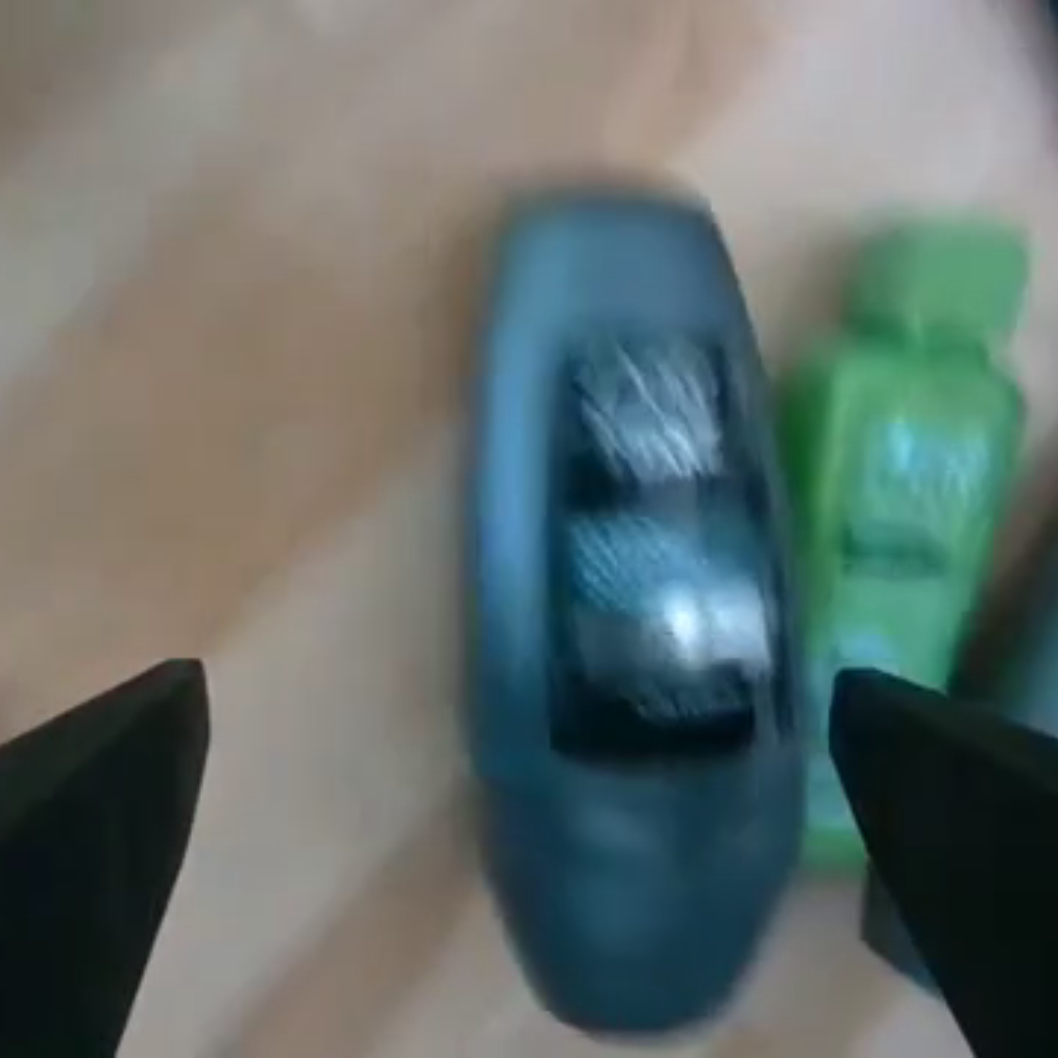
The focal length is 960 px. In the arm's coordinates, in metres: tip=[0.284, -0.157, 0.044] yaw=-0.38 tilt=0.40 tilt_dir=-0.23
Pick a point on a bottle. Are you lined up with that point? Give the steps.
Bottle: at (903, 401)
Where the gripper would land: (508, 688)
Error right in the picture: about 0.064 m
Error up in the picture: about 0.030 m
Picture right, in the arm's axes = (cos(yaw), sin(yaw)) = (cos(-0.38), sin(-0.38)) = (0.929, -0.371)
Picture up, in the arm's axes = (-sin(yaw), cos(yaw)) = (0.371, 0.929)
Move = error right * picture right + error up * picture up = 0.064 * (0.929, -0.371) + 0.030 * (0.371, 0.929) = (0.071, 0.004) m
Target = tip + move = (0.284, -0.157) + (0.071, 0.004) = (0.355, -0.153) m
Length of the move = sqrt(0.071^2 + 0.004^2) = 0.071 m
Lined up (within 0.02 m)? 0.071 >= 0.02, so no
